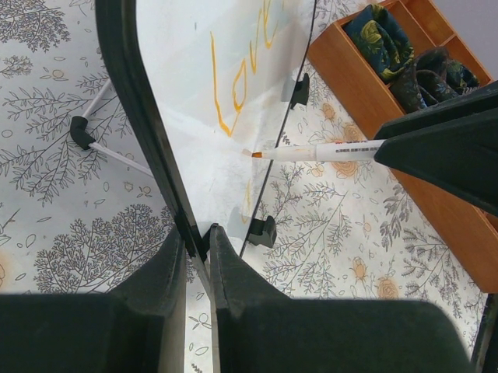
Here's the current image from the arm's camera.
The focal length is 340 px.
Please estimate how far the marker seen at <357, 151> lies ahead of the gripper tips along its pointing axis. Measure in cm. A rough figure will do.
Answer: Approx. 4 cm.
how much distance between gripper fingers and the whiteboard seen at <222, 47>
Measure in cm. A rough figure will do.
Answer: Looks like 8 cm.
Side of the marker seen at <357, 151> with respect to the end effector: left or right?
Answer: Right for the marker seen at <357, 151>.
